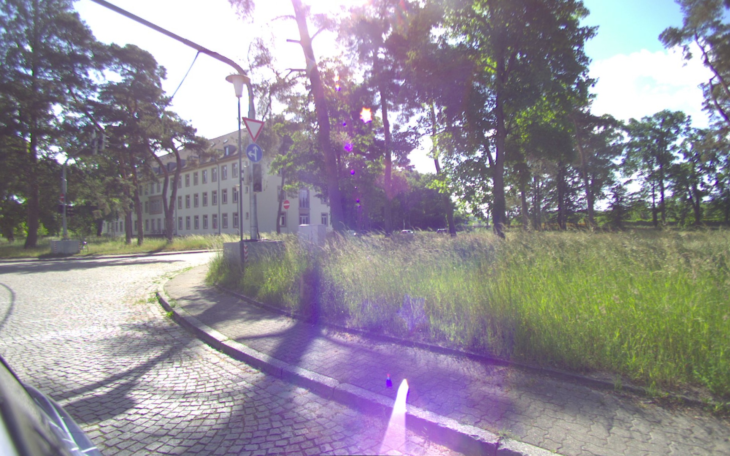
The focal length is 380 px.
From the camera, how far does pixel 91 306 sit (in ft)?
25.8

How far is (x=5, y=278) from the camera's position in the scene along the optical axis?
13272 mm

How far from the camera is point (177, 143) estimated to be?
94.7ft

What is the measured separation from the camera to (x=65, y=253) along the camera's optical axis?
2577 centimetres

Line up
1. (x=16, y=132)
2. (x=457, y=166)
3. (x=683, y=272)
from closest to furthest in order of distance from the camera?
(x=683, y=272), (x=457, y=166), (x=16, y=132)

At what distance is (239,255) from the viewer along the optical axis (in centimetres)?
1076

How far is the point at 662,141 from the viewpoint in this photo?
7916 centimetres

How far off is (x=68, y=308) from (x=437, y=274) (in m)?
7.23

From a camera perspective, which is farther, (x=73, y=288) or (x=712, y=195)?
(x=712, y=195)

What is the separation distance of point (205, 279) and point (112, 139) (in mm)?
21297

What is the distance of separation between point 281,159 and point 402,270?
72.9 ft

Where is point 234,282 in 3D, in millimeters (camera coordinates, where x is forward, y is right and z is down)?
(9165, -3028, 1315)

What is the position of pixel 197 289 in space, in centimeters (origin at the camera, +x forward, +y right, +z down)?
(940, -401, 152)

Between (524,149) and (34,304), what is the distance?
877 inches

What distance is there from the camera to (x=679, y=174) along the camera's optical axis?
77716 millimetres

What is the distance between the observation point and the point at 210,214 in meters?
58.8

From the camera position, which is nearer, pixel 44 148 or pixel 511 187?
pixel 511 187

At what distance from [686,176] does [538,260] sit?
96.4 meters

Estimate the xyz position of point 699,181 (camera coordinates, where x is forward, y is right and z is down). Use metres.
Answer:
(78.95, 70.78, -9.11)

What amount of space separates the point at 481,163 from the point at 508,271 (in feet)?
48.4

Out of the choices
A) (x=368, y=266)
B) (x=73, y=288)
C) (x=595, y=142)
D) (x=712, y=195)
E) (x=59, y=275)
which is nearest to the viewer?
(x=368, y=266)

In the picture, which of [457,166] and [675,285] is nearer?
[675,285]

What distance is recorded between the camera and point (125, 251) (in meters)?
27.6
